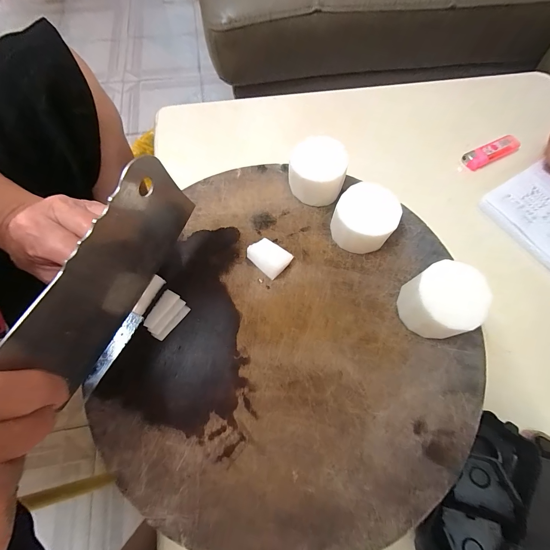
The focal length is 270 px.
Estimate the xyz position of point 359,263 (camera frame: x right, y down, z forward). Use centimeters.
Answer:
(7.4, -1.0, 24.0)

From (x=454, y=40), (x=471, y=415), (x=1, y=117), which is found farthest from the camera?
(x=454, y=40)

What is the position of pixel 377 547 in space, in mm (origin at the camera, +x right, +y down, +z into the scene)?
(62, 163, 164)

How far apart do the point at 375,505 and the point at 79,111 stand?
459mm

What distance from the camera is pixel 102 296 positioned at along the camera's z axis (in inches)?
8.56

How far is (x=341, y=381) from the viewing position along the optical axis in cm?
20.2

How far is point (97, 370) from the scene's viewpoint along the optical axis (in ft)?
0.661

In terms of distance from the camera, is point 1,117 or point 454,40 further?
point 454,40

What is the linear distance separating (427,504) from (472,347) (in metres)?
0.112

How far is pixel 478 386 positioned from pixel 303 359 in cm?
12.9

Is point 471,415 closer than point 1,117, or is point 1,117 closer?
point 471,415

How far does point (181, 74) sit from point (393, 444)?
1.408m

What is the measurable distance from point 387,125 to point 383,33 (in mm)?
391

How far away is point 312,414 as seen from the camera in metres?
0.194

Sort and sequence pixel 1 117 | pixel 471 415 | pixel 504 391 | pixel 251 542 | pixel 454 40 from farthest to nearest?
pixel 454 40 → pixel 1 117 → pixel 504 391 → pixel 471 415 → pixel 251 542

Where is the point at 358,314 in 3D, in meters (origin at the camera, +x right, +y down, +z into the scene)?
(0.068, 0.032, 0.223)

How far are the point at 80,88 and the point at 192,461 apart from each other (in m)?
0.391

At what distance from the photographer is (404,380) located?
0.664 ft

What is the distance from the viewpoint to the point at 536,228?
298 mm

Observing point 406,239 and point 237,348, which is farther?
point 406,239

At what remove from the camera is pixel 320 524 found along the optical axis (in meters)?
0.168

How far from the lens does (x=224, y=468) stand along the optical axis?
17.7 cm

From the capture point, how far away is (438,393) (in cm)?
19.9
